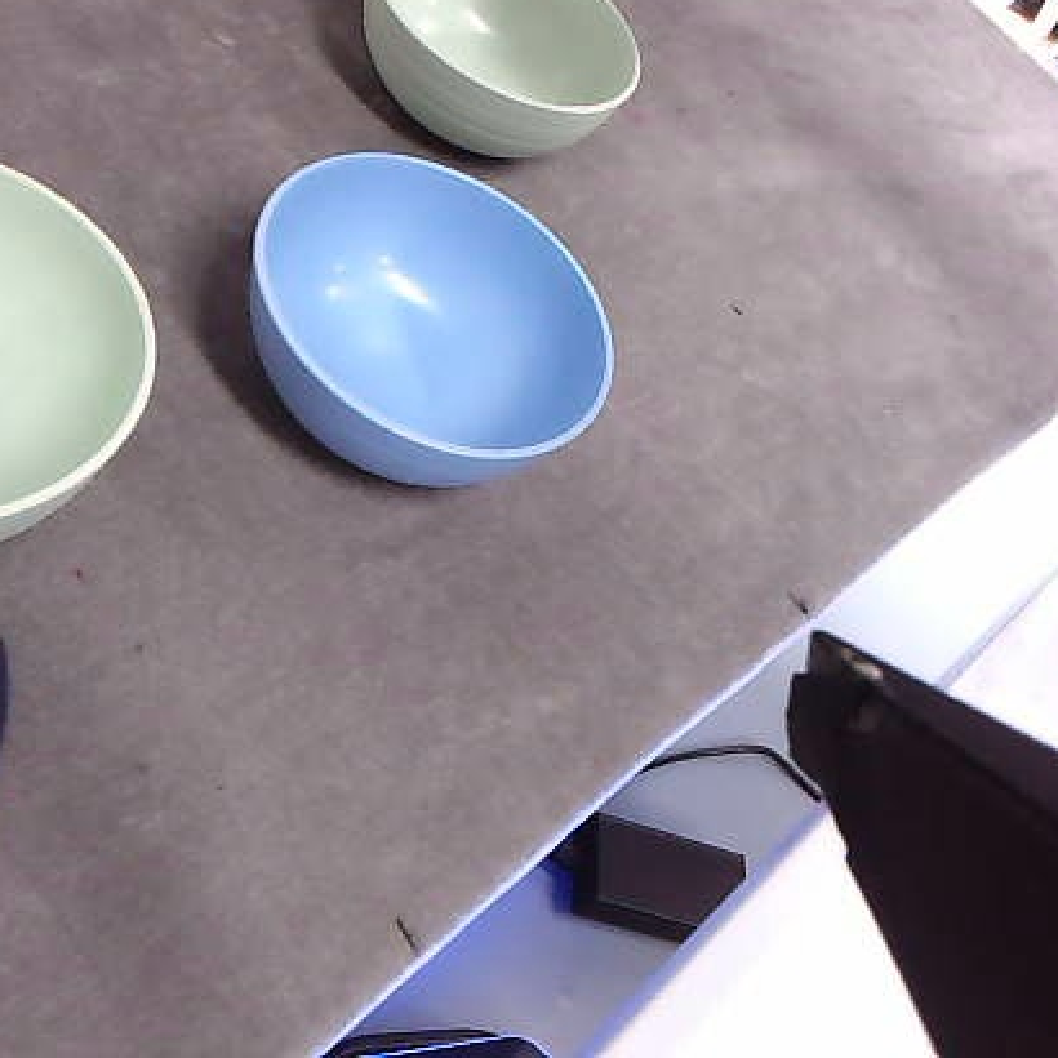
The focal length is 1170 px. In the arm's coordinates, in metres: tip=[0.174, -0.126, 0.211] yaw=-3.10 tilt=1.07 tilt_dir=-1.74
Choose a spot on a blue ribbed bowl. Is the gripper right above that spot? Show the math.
Blue ribbed bowl: pixel (429, 316)
Spot straight below the gripper: below the picture
Gap right in the picture ≈ 0.087 m
Gap up in the picture ≈ 0.274 m
Picture right, in the arm's axes = (cos(yaw), sin(yaw)) = (cos(-3.10), sin(-3.10)) = (-0.999, -0.042)
Picture up, in the arm's axes = (-sin(yaw), cos(yaw)) = (0.042, -0.999)
Move = gap right × picture right + gap up × picture up = 0.087 × (-0.999, -0.042) + 0.274 × (0.042, -0.999) = (-0.075, -0.277) m
Target = tip + move = (0.174, -0.126) + (-0.075, -0.277) = (0.099, -0.403) m
Distance to move = √((-0.075)² + (-0.277)²) = 0.287 m
Lined up (within 0.02 m)? 0.287 ≥ 0.02, so no
